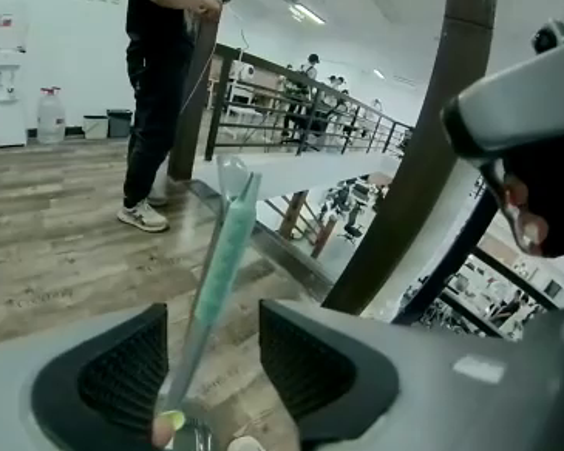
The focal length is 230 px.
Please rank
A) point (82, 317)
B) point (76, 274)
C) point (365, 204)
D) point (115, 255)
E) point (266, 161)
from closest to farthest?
1. point (82, 317)
2. point (76, 274)
3. point (115, 255)
4. point (266, 161)
5. point (365, 204)

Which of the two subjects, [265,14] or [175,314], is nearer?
[175,314]

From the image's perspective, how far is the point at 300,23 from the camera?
487.9cm

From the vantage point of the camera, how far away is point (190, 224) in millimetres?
1263

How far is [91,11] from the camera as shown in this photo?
113.5cm

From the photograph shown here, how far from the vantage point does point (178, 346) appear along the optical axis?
2.305 ft

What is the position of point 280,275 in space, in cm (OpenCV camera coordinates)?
(-0.3, 25.1, 119.7)

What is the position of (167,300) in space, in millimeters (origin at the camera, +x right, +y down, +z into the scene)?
(-425, 307, 824)

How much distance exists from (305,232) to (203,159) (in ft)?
9.754

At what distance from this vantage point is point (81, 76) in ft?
4.668

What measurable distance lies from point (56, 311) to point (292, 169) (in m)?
2.575

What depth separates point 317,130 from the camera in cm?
341.5

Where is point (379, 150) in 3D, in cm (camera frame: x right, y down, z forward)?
(242.4, -173.2, 563.1)

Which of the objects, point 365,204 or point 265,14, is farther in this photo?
point 365,204

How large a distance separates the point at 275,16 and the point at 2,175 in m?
6.004

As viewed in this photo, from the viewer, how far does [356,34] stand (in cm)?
497.0

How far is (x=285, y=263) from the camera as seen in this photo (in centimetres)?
129.6

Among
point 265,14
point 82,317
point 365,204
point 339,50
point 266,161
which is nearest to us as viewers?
point 82,317

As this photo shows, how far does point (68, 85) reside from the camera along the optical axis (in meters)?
1.368

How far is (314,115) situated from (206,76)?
176.5 cm

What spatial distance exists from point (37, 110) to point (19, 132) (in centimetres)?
29.8

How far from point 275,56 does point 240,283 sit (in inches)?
228.98

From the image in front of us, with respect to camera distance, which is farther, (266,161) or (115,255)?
(266,161)
